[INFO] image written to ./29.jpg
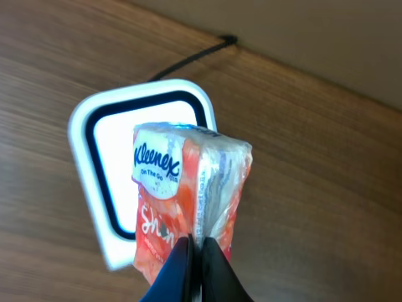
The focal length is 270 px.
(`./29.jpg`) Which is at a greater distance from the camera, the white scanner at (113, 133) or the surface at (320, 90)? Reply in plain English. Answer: Checking the white scanner at (113, 133) against the surface at (320, 90), the farther from the camera turns out to be the surface at (320, 90).
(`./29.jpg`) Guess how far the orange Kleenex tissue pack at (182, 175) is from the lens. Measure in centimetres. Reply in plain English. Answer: The distance between the lens and the orange Kleenex tissue pack at (182, 175) is 8.8 cm.
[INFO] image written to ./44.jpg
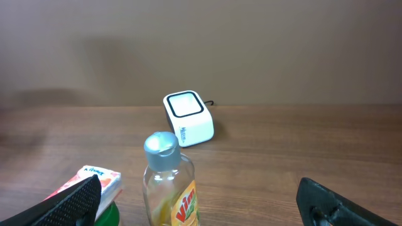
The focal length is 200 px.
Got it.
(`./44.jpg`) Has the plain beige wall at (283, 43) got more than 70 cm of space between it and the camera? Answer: nope
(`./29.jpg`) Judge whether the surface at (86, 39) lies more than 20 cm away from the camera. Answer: yep
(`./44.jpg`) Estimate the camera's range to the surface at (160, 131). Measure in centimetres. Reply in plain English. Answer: From where the picture was taken, the surface at (160, 131) is about 53.1 cm away.
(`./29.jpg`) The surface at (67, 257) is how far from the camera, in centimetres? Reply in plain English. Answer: The camera sees the surface at (67, 257) at a depth of 21.3 cm.
